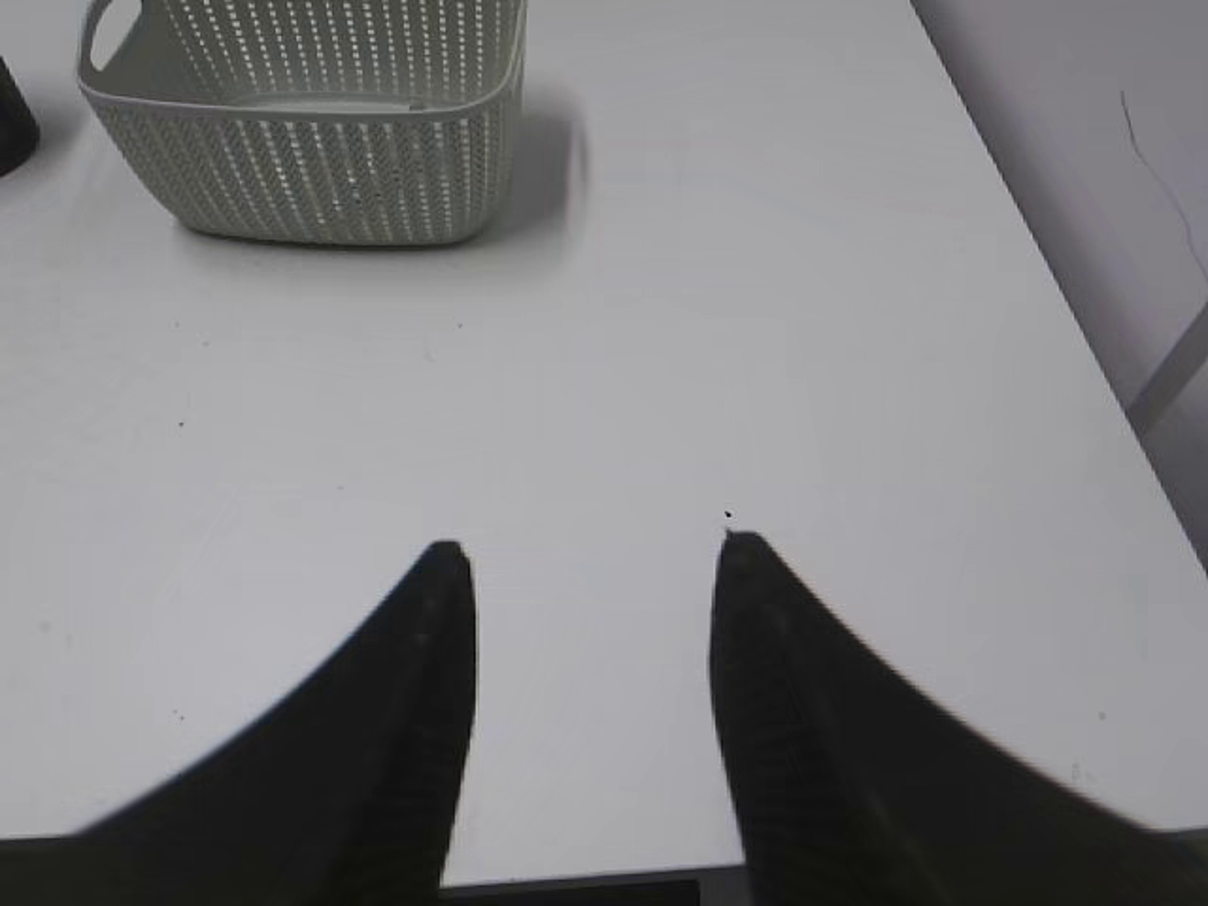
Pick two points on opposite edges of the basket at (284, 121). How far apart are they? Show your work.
True size: about 18.9 cm
Opposite edges: (102, 122), (518, 122)
Apparent size = 518 - 102 = 416 px
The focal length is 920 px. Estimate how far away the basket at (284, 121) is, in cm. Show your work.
Distance = focal length * true size / apparent size = 920 * 18.9 / 416 = 41.8 cm
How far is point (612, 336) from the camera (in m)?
0.448
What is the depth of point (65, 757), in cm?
32.8
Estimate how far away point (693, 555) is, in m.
0.375
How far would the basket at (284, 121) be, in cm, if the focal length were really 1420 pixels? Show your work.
Distance = focal length * true size / apparent size = 1420 * 18.9 / 416 = 64.5 cm
